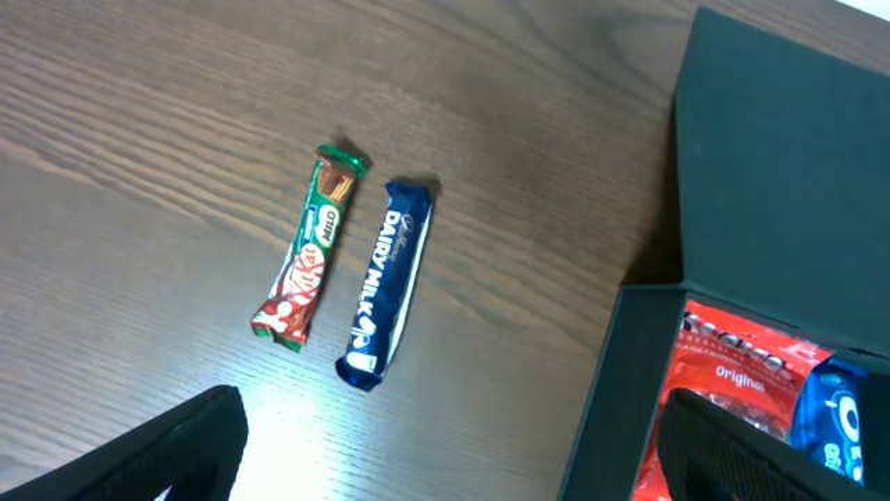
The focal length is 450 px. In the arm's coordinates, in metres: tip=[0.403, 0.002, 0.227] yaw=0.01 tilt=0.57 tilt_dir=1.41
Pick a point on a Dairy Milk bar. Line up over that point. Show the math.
Dairy Milk bar: pixel (385, 301)
Where the gripper would land: (413, 329)
Offset right in the image ≈ -0.020 m
Offset up in the image ≈ 0.021 m
Image right, in the arm's axes = (cos(yaw), sin(yaw)) = (cos(0.01), sin(0.01)) = (1.000, 0.010)
Image up, in the arm's axes = (-sin(yaw), cos(yaw)) = (-0.010, 1.000)
Move = offset right × image right + offset up × image up = -0.020 × (1.000, 0.010) + 0.021 × (-0.010, 1.000) = (-0.020, 0.021) m
New position = tip + move = (0.403, 0.002) + (-0.020, 0.021) = (0.383, 0.023) m
Distance to move = √((-0.020)² + 0.021²) = 0.029 m
Already lined up (within 0.02 m)? 0.029 ≥ 0.02, so no
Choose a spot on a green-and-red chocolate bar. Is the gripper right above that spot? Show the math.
Green-and-red chocolate bar: pixel (313, 249)
Where the gripper would land: (413, 329)
Offset right in the image ≈ -0.068 m
Offset up in the image ≈ 0.055 m
Image right, in the arm's axes = (cos(yaw), sin(yaw)) = (cos(0.01), sin(0.01)) = (1.000, 0.010)
Image up, in the arm's axes = (-sin(yaw), cos(yaw)) = (-0.010, 1.000)
Move = offset right × image right + offset up × image up = -0.068 × (1.000, 0.010) + 0.055 × (-0.010, 1.000) = (-0.069, 0.054) m
New position = tip + move = (0.403, 0.002) + (-0.069, 0.054) = (0.334, 0.056) m
Distance to move = √((-0.069)² + 0.054²) = 0.088 m
Lined up (within 0.02 m)? 0.088 ≥ 0.02, so no
